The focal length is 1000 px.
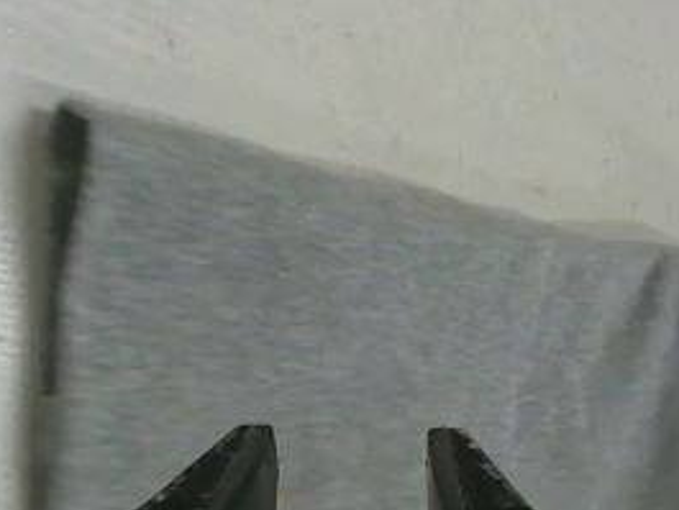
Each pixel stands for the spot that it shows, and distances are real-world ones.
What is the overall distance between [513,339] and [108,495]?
171mm

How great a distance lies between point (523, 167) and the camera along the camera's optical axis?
38.1cm

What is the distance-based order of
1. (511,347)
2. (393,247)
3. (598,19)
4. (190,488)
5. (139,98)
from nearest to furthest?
1. (190,488)
2. (139,98)
3. (393,247)
4. (511,347)
5. (598,19)

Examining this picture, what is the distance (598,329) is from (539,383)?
1.58 inches

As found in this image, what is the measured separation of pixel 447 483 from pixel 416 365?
204 mm

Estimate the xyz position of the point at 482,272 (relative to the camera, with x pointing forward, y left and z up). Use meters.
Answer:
(0.348, -0.050, -0.007)

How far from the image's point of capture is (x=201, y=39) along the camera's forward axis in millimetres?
275

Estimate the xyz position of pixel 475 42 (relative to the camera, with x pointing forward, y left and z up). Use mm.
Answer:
(368, -50, 76)

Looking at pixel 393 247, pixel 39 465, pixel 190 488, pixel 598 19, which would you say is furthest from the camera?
pixel 598 19

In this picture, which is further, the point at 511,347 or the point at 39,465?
the point at 511,347

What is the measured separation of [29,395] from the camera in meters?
0.225

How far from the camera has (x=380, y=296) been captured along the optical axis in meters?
0.312

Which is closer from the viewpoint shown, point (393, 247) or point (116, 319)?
point (116, 319)

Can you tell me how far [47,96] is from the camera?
0.786ft

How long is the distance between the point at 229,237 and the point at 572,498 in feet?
0.588

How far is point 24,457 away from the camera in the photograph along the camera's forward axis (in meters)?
0.221

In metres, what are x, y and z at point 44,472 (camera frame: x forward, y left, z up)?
(0.224, 0.066, -0.049)

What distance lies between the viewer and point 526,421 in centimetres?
35.6

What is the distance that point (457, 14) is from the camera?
1.187 ft

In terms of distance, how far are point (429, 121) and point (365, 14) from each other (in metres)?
0.042

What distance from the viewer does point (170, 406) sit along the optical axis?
0.822 ft

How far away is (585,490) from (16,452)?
0.750ft
